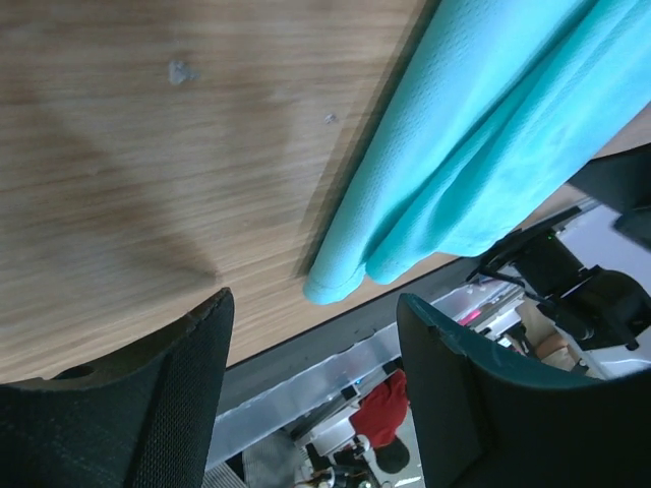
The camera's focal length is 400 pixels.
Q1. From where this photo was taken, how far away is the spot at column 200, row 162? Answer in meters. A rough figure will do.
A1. 0.10 m

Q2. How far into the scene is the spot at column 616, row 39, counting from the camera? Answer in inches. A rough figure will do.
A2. 5 in

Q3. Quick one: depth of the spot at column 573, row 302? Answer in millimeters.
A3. 438 mm

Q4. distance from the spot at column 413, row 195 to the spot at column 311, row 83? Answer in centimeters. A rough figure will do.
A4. 8 cm

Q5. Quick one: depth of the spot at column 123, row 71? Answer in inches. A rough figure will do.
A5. 3 in

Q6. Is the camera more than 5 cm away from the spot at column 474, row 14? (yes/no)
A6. yes

